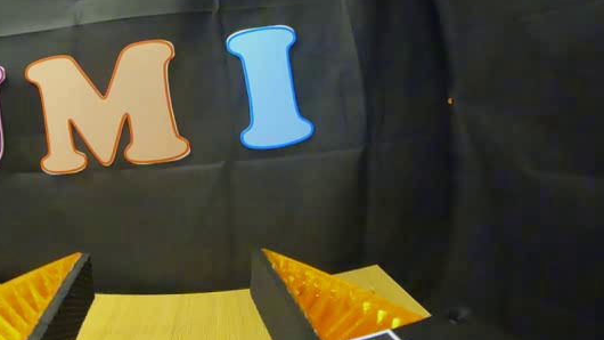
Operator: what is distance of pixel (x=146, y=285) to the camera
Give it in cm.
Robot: 79.7 cm, roughly.
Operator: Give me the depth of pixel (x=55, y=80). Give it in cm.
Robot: 67.1 cm from the camera.
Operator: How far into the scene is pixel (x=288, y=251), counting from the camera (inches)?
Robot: 33.9 in from the camera.
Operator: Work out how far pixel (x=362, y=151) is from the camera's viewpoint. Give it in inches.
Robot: 34.1 in or so.
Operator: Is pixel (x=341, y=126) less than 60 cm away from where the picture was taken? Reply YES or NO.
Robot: NO
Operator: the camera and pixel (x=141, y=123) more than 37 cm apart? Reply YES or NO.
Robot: YES
